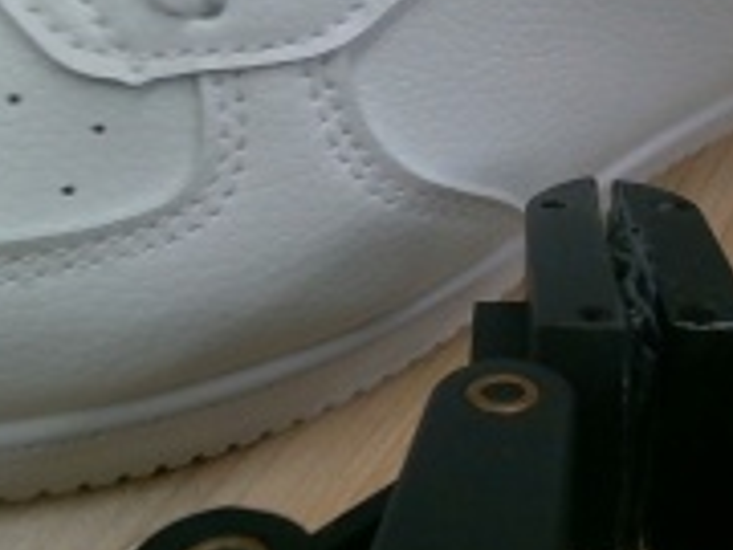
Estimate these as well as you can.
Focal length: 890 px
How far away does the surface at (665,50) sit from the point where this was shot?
Roughly 5.2 in
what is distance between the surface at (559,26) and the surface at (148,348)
Roughly 2.8 in
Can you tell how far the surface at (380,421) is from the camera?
Roughly 6.0 in
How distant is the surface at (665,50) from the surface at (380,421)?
Roughly 3.0 in
